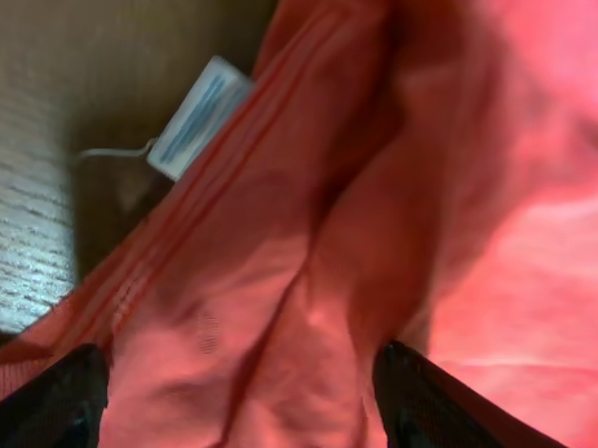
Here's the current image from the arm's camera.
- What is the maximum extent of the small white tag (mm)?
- 34 mm
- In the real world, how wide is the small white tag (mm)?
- 12 mm
